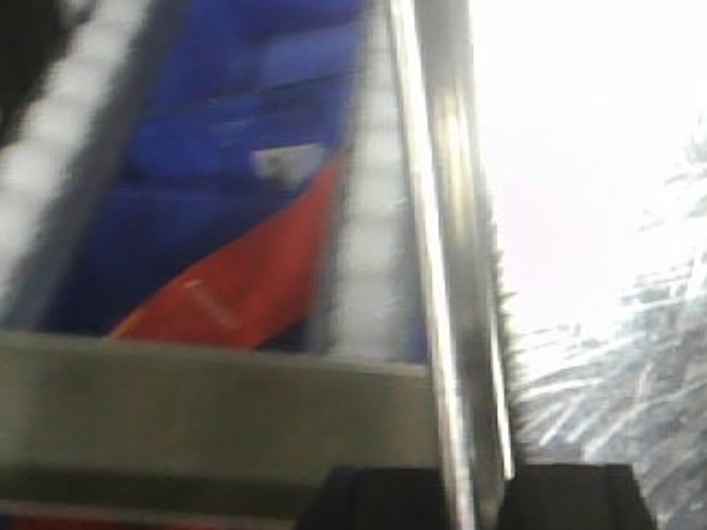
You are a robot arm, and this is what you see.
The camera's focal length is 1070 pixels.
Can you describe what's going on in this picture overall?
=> This is a blurry close-up with a shiny, scratched metal surface on the right, bordered by a metal edge. On the left, a red item lies against blue material between two rows of white, roller-like pieces. A greyish-beige bar crosses the lower left, and dark shapes sit at the bottom edge.
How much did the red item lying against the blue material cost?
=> The photo doesn't show what the red item cost, so I can't tell.
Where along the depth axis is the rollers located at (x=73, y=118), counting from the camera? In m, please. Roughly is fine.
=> 0.50 m
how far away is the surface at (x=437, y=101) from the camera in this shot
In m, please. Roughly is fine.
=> 0.12 m
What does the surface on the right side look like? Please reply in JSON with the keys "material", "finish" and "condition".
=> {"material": "metal", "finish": "shiny", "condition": "scratched"}
